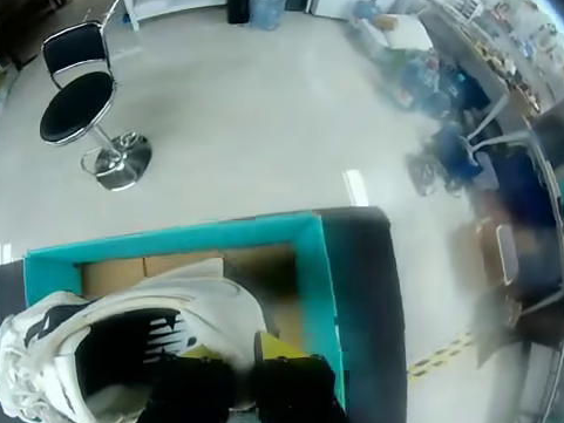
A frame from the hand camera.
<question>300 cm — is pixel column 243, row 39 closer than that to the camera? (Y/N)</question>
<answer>Y</answer>
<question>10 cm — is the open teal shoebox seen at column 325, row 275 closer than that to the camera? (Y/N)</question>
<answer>N</answer>
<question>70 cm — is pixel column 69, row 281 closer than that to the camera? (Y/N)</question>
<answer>Y</answer>
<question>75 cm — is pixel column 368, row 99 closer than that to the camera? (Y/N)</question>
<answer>N</answer>
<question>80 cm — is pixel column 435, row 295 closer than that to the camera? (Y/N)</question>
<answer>N</answer>
